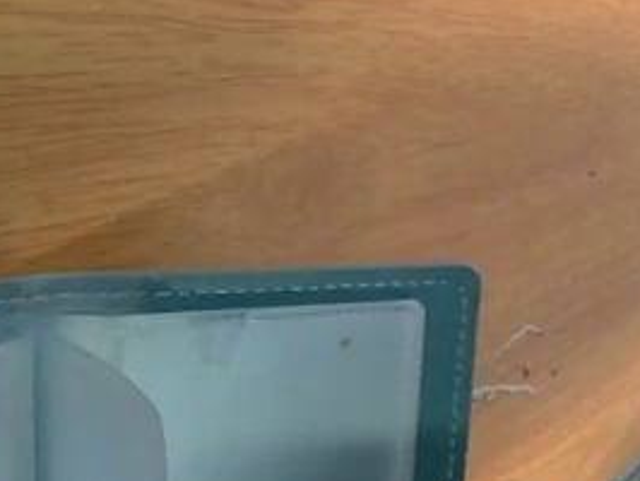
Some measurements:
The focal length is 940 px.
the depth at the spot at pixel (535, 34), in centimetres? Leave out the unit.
25.6

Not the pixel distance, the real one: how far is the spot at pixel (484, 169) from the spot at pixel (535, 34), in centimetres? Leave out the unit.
4.2

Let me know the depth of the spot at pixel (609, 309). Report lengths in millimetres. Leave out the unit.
335

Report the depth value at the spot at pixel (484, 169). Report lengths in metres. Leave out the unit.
0.245

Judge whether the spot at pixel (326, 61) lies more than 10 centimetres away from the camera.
Yes

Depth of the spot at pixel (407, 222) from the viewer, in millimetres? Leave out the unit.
219

